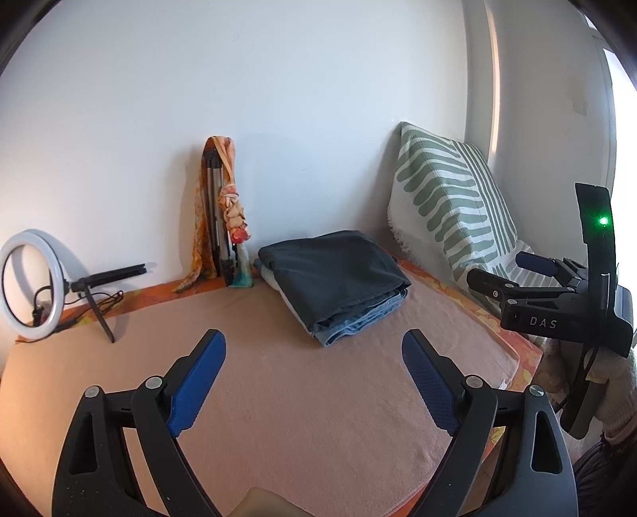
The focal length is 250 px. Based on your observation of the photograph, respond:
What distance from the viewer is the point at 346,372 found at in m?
0.352

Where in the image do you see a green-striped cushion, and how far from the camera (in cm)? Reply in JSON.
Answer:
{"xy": [450, 203], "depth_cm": 60.5}

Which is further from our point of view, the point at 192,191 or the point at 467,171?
the point at 467,171

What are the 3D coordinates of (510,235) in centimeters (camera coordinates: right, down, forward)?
(80.4, -12.5, 76.7)

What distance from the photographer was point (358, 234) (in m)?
0.578

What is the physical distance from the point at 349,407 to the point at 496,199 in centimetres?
97.3

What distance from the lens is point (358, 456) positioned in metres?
0.229

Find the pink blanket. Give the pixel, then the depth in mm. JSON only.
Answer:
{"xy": [299, 398], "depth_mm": 305}

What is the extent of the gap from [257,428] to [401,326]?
0.321 metres

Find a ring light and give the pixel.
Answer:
(32,282)

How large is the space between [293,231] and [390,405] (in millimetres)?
504

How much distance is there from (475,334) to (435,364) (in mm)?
459

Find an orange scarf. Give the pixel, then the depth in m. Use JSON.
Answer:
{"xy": [234, 215], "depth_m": 0.444}

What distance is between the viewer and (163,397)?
6.2cm

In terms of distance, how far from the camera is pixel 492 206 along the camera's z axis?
29.36 inches

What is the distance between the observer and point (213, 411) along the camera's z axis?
0.880ft

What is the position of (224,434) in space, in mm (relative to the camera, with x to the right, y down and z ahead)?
(-116, 215, 242)

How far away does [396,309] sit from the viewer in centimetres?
49.1

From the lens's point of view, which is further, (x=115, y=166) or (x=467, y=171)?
(x=467, y=171)

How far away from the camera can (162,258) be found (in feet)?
1.598

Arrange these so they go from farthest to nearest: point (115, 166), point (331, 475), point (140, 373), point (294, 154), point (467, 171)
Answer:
point (467, 171) > point (294, 154) > point (115, 166) > point (140, 373) > point (331, 475)
